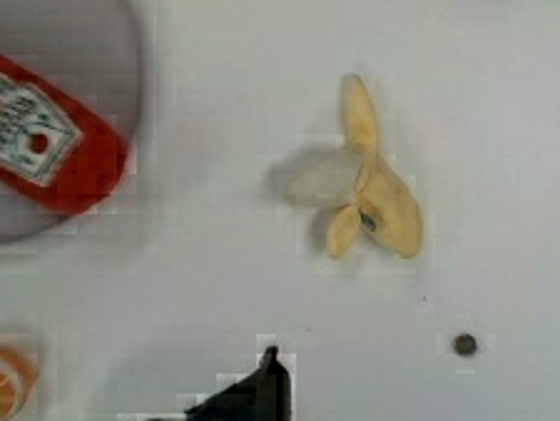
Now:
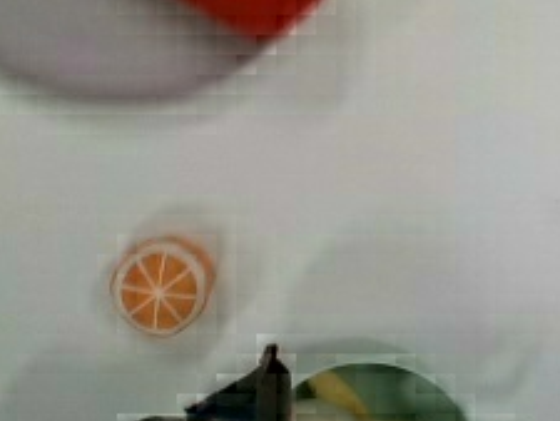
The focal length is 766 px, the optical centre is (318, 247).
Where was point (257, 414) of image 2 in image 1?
on the gripper
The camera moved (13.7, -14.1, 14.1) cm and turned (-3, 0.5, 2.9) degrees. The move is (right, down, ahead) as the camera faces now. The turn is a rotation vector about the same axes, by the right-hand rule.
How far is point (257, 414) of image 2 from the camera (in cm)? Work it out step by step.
In image 1: it moves with the camera, so can't triangulate
Depth by eye ≈ 12.7 cm
